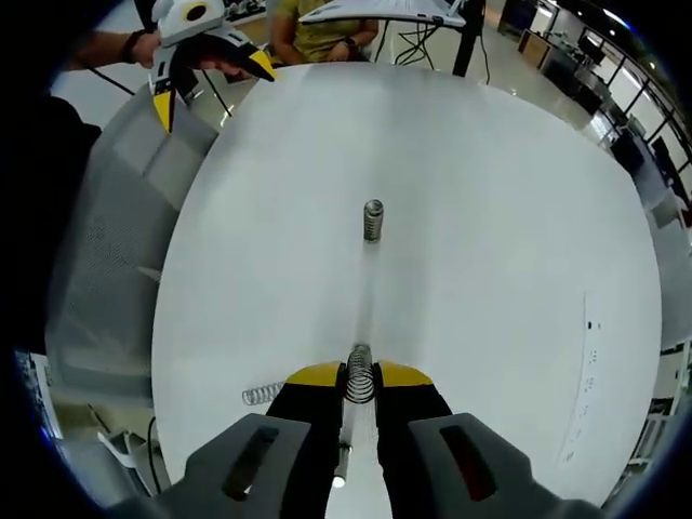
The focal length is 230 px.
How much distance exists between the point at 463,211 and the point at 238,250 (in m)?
0.247

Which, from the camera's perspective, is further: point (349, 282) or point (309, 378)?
point (349, 282)

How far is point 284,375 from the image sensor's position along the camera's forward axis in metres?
0.185

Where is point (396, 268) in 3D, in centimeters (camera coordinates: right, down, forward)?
(3.7, 0.4, 21.2)

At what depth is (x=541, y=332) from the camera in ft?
0.618

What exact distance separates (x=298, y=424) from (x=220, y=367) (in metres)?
0.188

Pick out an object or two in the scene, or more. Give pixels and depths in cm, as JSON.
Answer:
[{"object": "small coiled steel spring", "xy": [359, 387], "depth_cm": 10.2}]

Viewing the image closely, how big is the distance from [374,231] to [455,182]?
5.08 inches

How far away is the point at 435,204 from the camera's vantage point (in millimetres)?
231

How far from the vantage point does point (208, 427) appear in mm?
164

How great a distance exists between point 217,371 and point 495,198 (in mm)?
368

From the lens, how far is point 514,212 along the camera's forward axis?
22.9 centimetres

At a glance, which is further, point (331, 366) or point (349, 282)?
point (349, 282)

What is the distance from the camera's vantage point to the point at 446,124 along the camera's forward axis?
0.271 metres

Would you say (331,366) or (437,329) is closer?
(331,366)

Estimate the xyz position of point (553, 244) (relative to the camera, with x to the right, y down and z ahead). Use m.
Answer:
(0.257, -0.025, 0.217)

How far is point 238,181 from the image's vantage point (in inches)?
9.71

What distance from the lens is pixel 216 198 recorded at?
241 millimetres
